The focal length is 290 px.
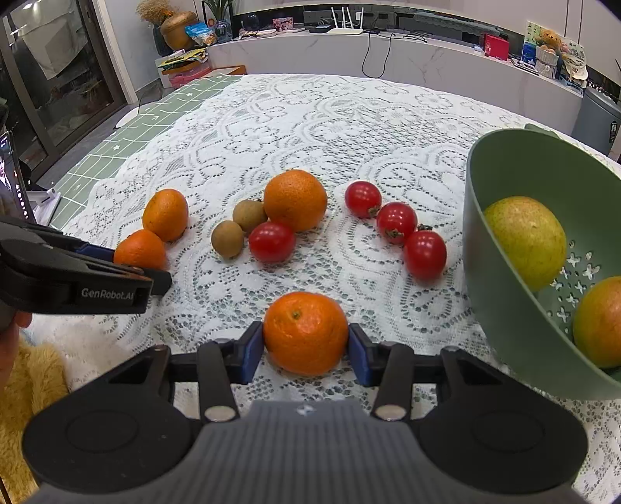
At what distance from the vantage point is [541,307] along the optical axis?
81mm

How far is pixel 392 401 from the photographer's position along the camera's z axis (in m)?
0.062

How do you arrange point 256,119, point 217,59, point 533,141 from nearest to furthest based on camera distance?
point 533,141 → point 256,119 → point 217,59

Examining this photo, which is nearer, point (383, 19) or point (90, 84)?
point (383, 19)

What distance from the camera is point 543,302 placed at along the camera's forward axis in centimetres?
16.2

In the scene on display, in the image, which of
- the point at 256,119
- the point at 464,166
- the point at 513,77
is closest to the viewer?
the point at 464,166

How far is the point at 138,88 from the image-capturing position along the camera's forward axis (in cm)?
203.0

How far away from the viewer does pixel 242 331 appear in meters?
0.180

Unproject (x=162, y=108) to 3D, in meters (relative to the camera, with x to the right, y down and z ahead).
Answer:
(-0.293, -0.312, 0.483)

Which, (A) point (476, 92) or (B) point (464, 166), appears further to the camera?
(A) point (476, 92)

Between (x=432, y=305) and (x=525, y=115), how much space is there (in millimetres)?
1668

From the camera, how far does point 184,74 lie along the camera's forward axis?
1686 millimetres

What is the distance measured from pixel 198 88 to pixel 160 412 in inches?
25.97

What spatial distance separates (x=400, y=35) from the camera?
122.1 cm

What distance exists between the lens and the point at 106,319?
0.194 m

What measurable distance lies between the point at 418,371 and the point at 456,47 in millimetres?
1761

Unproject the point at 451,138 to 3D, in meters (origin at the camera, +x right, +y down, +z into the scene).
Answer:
(0.175, -0.148, 0.298)

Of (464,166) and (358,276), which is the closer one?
(358,276)

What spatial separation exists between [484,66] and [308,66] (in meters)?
1.039

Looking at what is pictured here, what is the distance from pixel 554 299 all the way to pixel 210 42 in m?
2.353

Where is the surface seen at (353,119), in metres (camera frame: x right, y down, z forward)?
(0.060, -0.181, 0.338)

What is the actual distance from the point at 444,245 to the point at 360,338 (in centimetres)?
9.9

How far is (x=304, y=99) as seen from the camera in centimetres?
39.7
